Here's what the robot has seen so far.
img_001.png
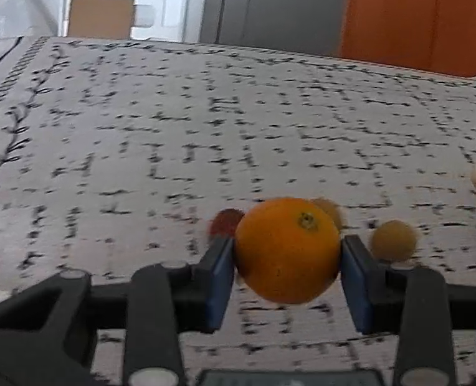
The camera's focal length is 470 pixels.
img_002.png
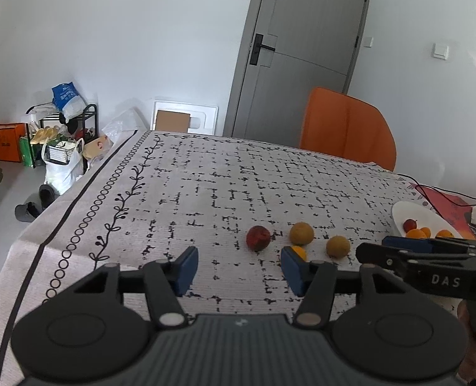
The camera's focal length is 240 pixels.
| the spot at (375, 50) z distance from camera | 121.3 centimetres. |
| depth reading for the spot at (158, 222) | 23.4 centimetres. |
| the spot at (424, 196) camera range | 45.8 centimetres. |
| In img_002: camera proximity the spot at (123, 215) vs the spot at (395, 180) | The spot at (123, 215). |
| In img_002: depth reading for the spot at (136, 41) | 126.6 centimetres. |
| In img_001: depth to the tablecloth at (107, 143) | 32.1 centimetres. |
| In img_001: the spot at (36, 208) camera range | 25.2 centimetres. |
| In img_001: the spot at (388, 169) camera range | 33.8 centimetres. |
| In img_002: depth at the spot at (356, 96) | 147.2 centimetres. |
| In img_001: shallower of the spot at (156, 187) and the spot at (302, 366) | The spot at (302, 366). |
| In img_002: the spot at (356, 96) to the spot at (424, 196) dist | 131.7 centimetres. |
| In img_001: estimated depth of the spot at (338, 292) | 24.2 centimetres. |
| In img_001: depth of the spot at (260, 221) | 14.4 centimetres. |
